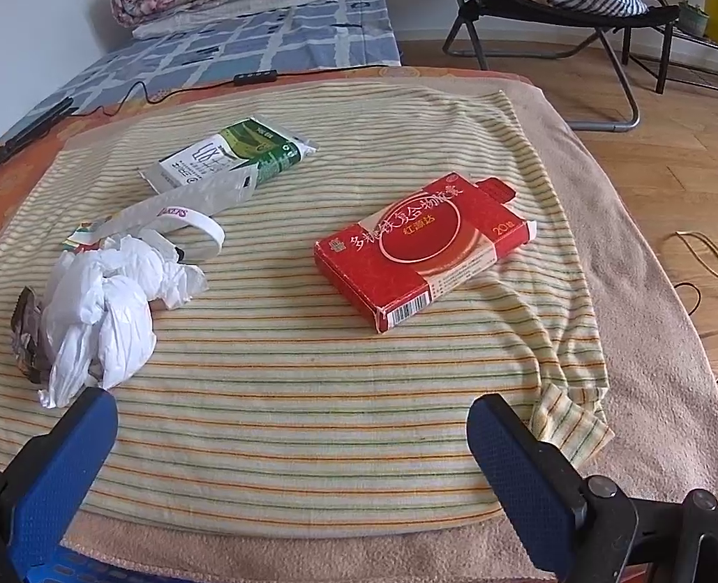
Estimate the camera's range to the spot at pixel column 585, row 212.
Somewhere near 33.5 centimeters.
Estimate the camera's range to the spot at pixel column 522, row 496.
Somewhere near 8.2 centimeters.
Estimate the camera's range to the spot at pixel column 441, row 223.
Somewhere near 29.3 centimeters.
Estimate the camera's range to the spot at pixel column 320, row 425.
Somewhere near 22.6 centimeters.
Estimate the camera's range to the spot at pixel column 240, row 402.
Somewhere near 23.6 centimeters.
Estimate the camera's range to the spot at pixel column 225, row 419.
Somewhere near 22.9 centimeters.
